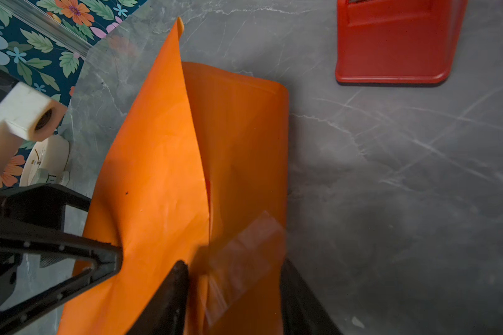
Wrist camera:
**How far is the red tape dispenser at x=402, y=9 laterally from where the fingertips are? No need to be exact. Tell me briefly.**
It comes to 81 mm right.

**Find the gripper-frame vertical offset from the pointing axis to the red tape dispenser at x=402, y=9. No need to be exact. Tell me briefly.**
You need 100 mm up.

